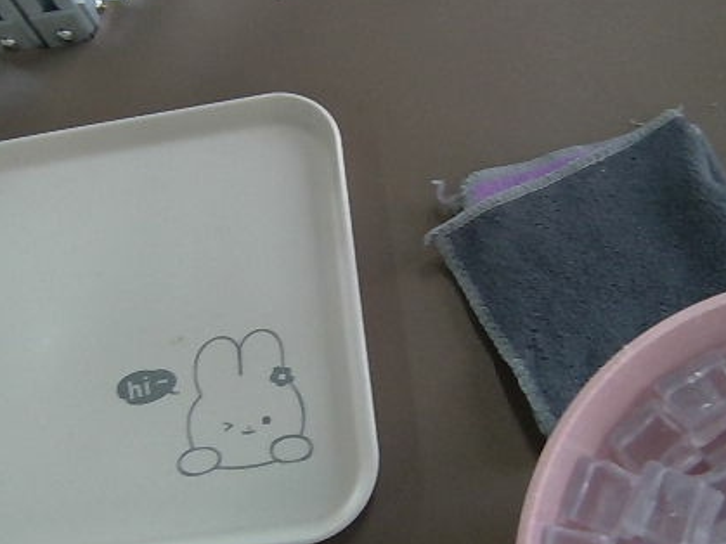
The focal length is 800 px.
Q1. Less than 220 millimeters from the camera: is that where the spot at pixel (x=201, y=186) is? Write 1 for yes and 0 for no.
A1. 0

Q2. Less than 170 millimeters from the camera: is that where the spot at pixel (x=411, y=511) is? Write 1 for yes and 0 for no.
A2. 0

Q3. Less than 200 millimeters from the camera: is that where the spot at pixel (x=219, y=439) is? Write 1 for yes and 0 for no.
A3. 0

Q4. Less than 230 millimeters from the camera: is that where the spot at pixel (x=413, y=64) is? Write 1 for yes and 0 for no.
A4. 0

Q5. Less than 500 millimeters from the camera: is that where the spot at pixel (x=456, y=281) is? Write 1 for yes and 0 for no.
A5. 1

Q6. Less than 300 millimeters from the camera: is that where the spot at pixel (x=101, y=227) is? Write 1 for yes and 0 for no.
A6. 0

